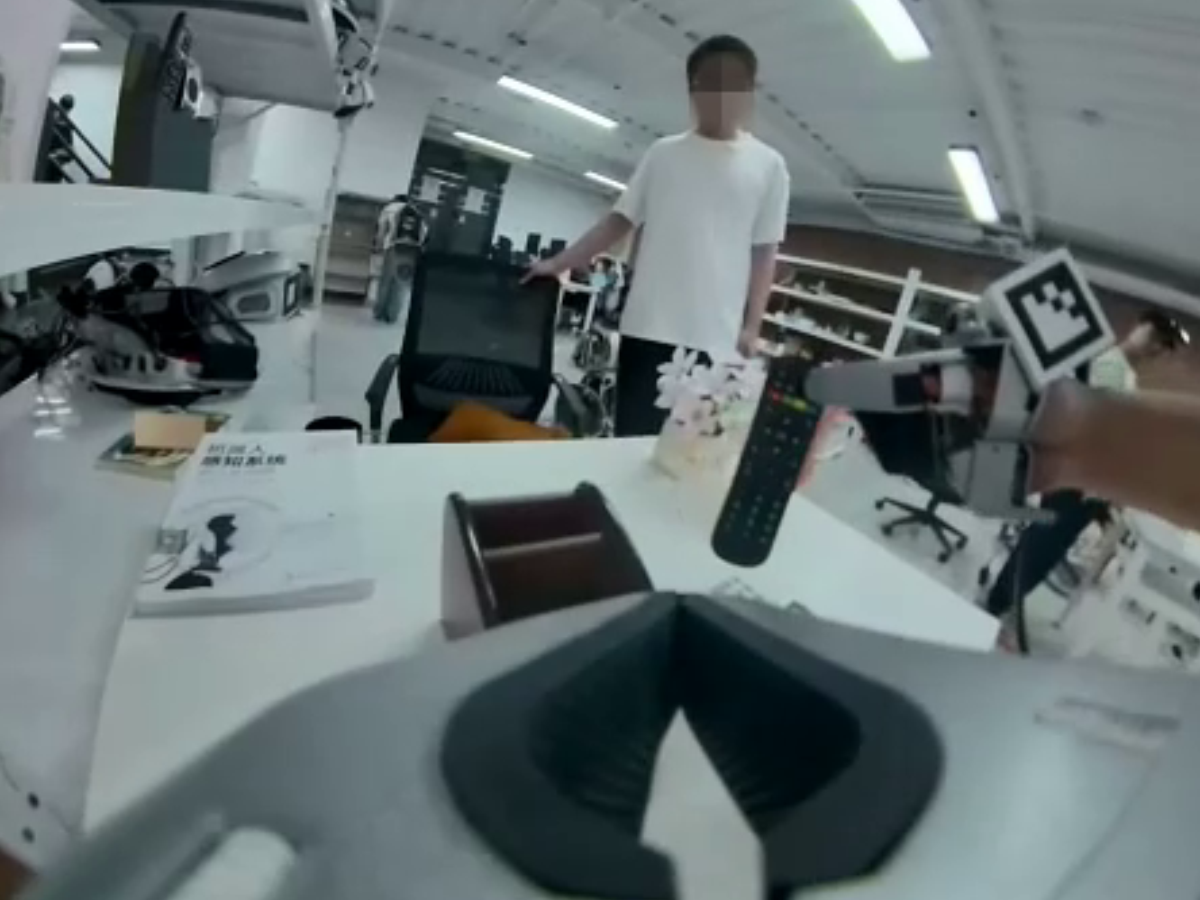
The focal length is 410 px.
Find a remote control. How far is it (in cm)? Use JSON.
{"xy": [766, 466], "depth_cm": 26.8}
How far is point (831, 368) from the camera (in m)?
0.255
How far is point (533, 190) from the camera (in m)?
5.044
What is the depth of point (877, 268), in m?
4.393
